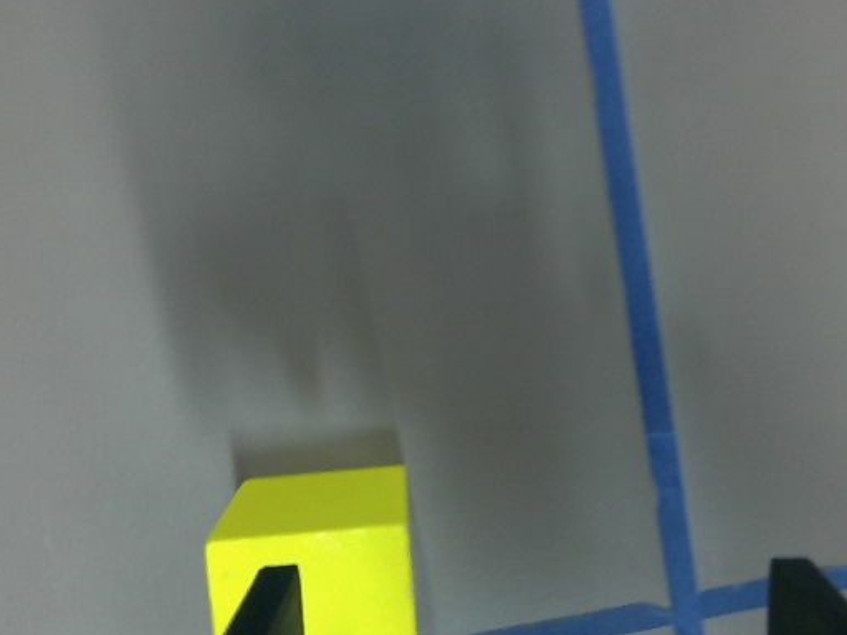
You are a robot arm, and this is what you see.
1. Please say if the block near (x=316, y=559) is on the left or right of the tool.
Left
2. Quick check: fingertips to the block near (x=316, y=559), along the approach axis, how far? Roughly is fine.
3 cm
